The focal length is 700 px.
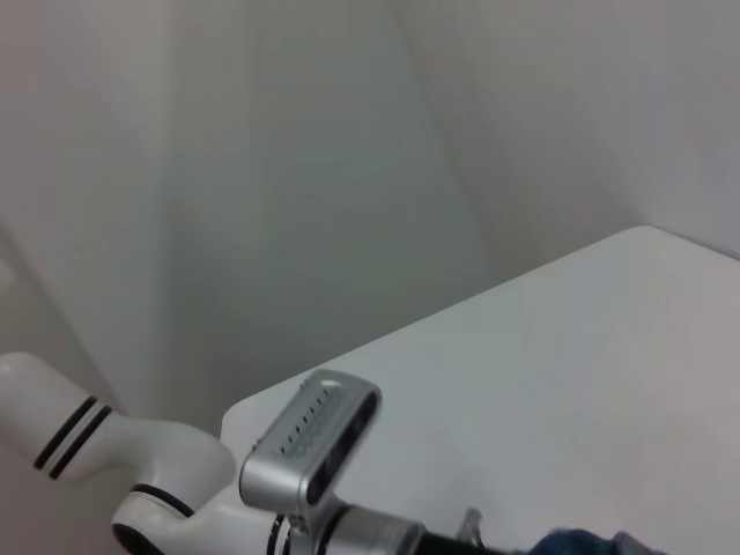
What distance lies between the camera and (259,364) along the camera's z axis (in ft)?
5.894

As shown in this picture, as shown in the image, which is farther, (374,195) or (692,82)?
(374,195)

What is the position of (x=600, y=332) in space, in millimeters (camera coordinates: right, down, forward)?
(217, 52, 686)

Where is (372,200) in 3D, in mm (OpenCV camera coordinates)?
(-12, -180, 1598)

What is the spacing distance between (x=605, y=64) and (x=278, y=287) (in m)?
1.099

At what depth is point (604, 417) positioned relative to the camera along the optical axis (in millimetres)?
569

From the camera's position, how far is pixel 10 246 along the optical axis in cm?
166.6

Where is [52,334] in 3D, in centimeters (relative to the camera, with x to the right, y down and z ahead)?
(-77.8, 13.3, 169.0)

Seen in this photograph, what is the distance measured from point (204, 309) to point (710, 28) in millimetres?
1386

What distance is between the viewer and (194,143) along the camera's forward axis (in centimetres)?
156.8

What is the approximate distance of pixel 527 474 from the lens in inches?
21.44

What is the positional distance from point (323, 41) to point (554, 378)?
3.401ft

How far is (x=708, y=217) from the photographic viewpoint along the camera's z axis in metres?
0.708

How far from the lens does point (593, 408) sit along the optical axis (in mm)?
585

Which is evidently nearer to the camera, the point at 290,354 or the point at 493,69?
the point at 493,69

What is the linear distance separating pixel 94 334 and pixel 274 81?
2.632ft

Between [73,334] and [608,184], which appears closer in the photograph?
[608,184]

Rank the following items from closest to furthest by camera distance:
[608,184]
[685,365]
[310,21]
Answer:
[685,365] → [608,184] → [310,21]

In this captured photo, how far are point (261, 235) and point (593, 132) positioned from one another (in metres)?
0.972

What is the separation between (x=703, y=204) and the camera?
2.316 feet

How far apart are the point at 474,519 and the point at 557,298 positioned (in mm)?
332

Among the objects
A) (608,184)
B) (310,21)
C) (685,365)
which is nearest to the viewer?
(685,365)

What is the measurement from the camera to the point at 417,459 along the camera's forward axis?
61.7 centimetres
